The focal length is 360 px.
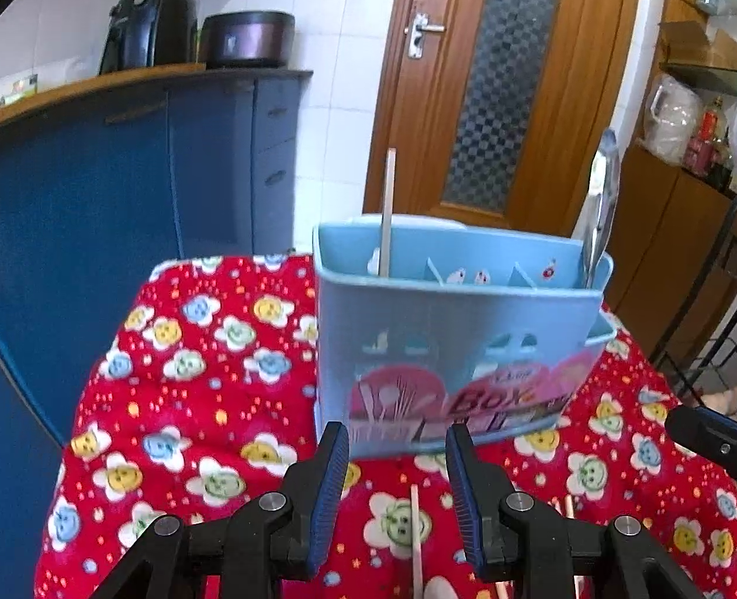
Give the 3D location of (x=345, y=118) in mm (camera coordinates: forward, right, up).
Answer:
(1249, -97, 687)

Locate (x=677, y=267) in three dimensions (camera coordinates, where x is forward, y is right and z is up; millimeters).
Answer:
(697, 810, 114)

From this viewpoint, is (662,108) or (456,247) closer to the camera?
(456,247)

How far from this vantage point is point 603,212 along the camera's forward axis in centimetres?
20.6

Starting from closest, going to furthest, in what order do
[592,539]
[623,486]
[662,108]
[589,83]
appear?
1. [592,539]
2. [623,486]
3. [662,108]
4. [589,83]

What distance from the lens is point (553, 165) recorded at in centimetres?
119.7

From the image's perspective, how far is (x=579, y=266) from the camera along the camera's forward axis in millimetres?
226

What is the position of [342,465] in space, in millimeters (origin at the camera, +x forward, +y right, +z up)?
(105, -9, -51)

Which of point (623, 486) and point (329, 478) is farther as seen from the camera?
point (623, 486)

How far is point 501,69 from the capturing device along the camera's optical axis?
1040 mm

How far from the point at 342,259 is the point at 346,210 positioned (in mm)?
1318

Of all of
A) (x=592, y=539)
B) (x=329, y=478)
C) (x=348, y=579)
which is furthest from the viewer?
(x=348, y=579)

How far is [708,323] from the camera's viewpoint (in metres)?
0.55

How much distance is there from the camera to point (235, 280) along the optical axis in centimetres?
36.9

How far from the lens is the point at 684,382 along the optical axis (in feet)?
1.16

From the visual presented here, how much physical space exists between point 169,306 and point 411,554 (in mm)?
315

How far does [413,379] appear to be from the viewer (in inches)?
6.89

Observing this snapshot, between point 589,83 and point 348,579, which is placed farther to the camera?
point 589,83

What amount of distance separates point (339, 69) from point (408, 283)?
1315mm

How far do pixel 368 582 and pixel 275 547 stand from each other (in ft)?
0.44

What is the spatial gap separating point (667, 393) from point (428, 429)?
296 mm

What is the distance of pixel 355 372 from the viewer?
0.17 metres

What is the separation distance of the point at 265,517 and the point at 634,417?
0.31 meters
